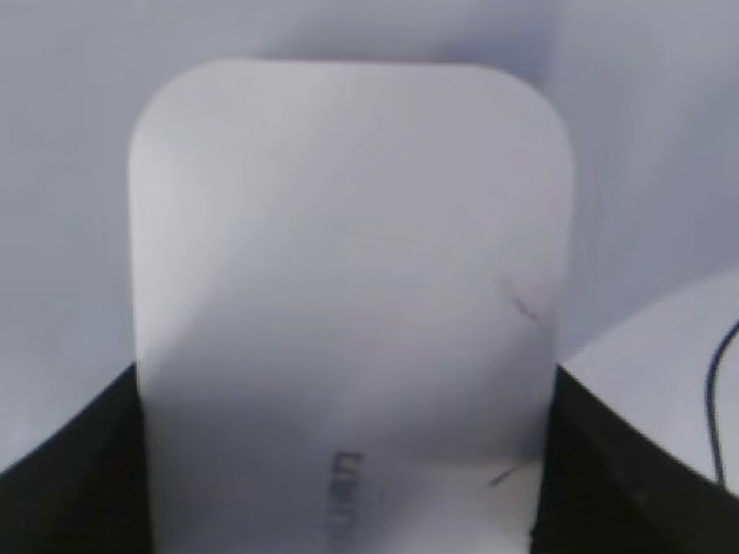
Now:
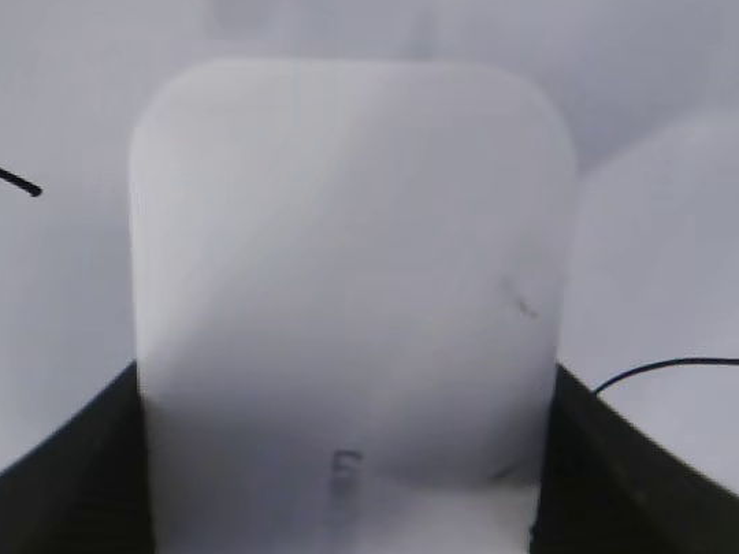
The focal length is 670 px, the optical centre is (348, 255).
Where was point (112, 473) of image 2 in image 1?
on the gripper
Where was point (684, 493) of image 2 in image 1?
on the gripper
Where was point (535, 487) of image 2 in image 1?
moved
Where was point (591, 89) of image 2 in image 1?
out of view
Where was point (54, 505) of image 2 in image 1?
on the gripper
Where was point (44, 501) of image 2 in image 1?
on the gripper
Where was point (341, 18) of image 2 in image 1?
out of view
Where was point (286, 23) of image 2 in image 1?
out of view
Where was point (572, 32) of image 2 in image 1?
out of view
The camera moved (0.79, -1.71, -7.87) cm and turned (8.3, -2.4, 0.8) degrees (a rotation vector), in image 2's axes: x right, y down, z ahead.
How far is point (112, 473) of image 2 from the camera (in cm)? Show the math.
In image 1: it moves with the camera, so can't triangulate
Estimated depth ≈ 8.8 cm
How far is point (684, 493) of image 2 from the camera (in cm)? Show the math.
In image 1: it moves with the camera, so can't triangulate
Estimated depth ≈ 7.5 cm
